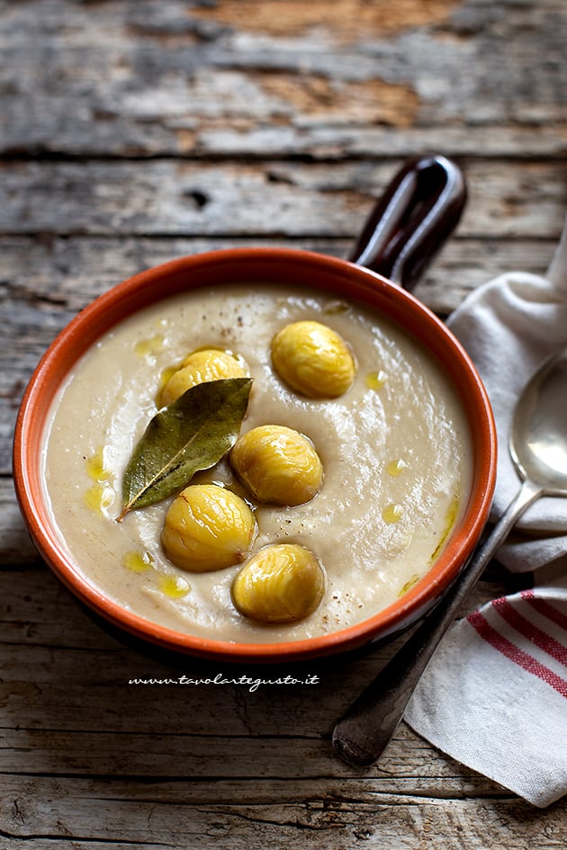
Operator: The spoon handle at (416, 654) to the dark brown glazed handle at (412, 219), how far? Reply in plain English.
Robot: My estimate is 171 mm.
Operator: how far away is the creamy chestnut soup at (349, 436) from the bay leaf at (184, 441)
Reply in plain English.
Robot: About 58 mm apart.
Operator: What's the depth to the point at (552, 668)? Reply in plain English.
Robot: That's 475 mm.
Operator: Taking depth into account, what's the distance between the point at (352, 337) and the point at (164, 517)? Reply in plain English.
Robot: 102 mm or so.
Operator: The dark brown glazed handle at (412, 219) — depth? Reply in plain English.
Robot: 530 mm or so.
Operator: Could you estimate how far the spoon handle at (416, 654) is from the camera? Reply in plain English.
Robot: 461 mm, roughly.
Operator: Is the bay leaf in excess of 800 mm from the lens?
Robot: no
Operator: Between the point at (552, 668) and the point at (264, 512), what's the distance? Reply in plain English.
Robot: Around 115 mm.
